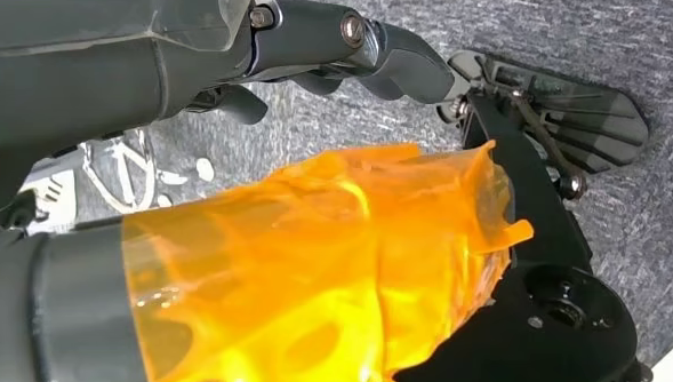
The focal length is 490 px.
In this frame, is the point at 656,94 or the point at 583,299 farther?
the point at 656,94

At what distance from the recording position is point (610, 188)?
57.9 cm

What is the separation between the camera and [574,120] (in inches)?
21.82

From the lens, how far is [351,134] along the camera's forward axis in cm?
78.3

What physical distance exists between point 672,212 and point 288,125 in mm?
559

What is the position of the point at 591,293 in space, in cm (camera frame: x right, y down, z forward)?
(13.2, 5.3, 25.8)

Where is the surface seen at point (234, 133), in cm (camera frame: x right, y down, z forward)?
(-19.4, -10.9, 93.6)

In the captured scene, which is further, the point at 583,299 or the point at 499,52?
the point at 499,52

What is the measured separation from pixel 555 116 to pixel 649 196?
5.41 inches

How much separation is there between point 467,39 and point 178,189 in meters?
0.733

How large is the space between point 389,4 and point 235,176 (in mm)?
473

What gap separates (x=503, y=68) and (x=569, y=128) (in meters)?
0.101

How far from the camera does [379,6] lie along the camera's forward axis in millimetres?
661

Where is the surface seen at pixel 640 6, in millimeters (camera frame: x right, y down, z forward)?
(299, -182, 501)

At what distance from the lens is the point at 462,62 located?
24.11 inches

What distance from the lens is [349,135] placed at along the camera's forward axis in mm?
786

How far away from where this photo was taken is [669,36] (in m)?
0.496

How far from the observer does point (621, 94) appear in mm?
525

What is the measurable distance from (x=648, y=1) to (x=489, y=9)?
0.156 m

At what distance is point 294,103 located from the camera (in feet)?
2.710
